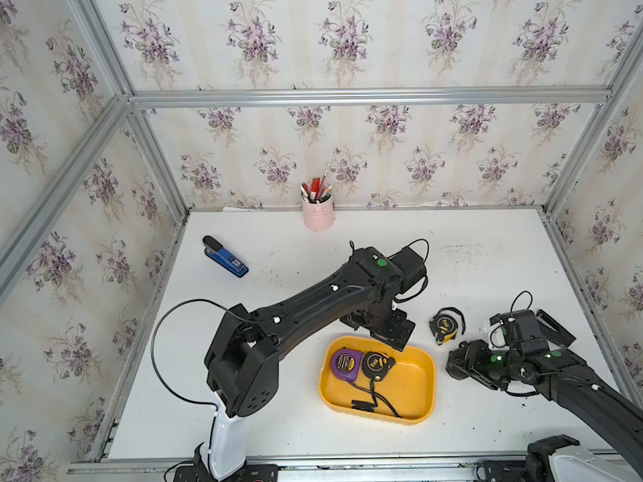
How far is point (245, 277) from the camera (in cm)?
106.7
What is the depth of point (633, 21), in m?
0.861
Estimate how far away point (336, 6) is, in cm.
84.3
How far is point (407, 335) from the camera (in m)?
0.744
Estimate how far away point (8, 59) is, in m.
0.648
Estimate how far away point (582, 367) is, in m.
0.597
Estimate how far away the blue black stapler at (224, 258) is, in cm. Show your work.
Edges: (202, 241), (247, 275)
True size ≈ 16.0 cm
Size in the image = sqrt((247 - 202)^2 + (275 - 241)^2) = 56 px
Focal length ≈ 390 px
Distance from the camera = focal length * true size / size in the image = 390 * 16.0 / 56 = 111.4 cm
